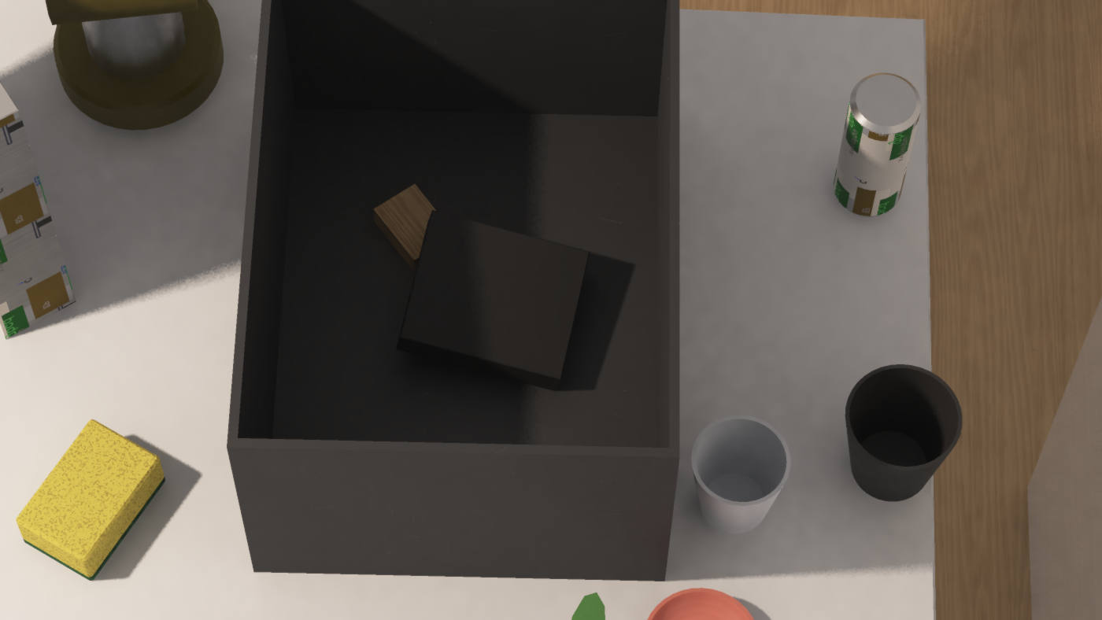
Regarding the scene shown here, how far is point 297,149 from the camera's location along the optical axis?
2270 mm

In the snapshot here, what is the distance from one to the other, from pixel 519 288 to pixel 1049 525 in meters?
1.03

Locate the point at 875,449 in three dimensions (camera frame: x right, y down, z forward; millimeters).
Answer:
(242, 104, 2155)

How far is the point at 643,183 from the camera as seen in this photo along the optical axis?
7.411 ft

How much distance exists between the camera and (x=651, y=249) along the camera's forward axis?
2.23 metres

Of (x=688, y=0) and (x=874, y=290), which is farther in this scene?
(x=688, y=0)

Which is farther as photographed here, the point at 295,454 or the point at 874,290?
the point at 874,290

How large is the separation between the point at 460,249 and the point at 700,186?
0.696ft

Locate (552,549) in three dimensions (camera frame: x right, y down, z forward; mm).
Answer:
(1, 171, 2060)

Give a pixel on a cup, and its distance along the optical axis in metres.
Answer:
(900, 429), 2.160 metres

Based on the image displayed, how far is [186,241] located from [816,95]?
511mm

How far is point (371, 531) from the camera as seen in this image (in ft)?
6.68

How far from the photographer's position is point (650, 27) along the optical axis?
7.125 ft

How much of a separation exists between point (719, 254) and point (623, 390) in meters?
0.14

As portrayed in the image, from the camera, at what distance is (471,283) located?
7.095 ft

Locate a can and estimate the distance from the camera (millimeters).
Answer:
(876, 144), 2149 millimeters

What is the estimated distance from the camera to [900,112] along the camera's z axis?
2.14m

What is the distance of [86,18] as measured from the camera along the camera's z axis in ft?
7.09

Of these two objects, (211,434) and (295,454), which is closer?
(295,454)
